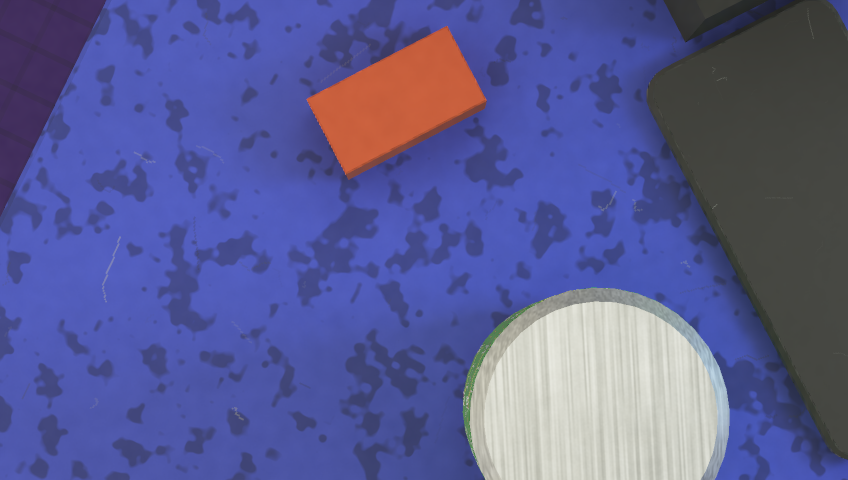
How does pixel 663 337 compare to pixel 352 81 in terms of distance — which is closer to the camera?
pixel 663 337

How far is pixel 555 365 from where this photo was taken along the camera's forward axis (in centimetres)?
57.0

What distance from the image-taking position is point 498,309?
0.680m

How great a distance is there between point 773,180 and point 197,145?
0.638 ft

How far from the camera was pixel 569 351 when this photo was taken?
0.570m

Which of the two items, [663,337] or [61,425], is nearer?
[663,337]

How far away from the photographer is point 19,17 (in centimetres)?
160.0

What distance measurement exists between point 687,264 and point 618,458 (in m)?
0.130

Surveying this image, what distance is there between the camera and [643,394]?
56.9 cm

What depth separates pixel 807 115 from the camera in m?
0.676

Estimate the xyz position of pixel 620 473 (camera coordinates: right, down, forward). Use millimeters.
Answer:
(55, 66, 568)

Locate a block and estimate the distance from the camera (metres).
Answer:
[397, 102], 0.661 metres

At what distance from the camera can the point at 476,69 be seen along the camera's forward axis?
0.685 metres

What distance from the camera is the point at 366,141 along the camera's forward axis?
0.661 m

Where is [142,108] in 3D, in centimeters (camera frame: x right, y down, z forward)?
(-9.6, -4.5, 68.4)

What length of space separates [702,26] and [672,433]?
0.505 feet

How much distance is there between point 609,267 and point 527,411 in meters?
0.123
